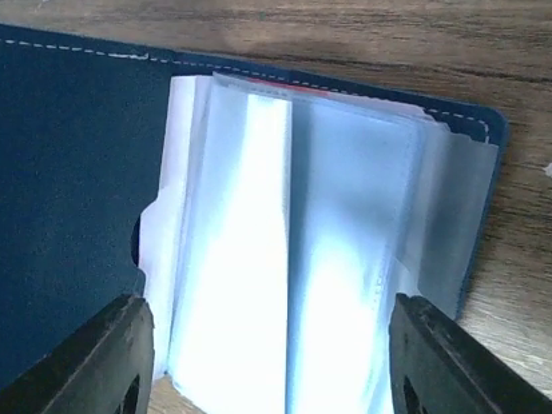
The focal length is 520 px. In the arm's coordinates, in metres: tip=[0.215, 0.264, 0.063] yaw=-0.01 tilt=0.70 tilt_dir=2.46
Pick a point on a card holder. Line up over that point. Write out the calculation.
Card holder: pixel (39, 126)
Spot straight below the gripper: (352, 279)
Gap right in the image ≈ -0.052 m
Gap up in the image ≈ 0.036 m
Image right, in the arm's axes = (cos(yaw), sin(yaw)) = (cos(-0.01), sin(-0.01)) = (1.000, -0.010)
Image up, in the arm's axes = (-sin(yaw), cos(yaw)) = (0.010, 1.000)
Move = gap right × image right + gap up × image up = -0.052 × (1.000, -0.010) + 0.036 × (0.010, 1.000) = (-0.052, 0.037) m
Goal = tip + move = (0.215, 0.264) + (-0.052, 0.037) = (0.163, 0.301) m
Length of the move = √((-0.052)² + 0.037²) = 0.064 m
Lined up to begin with (within 0.02 m)? 0.064 ≥ 0.02, so no
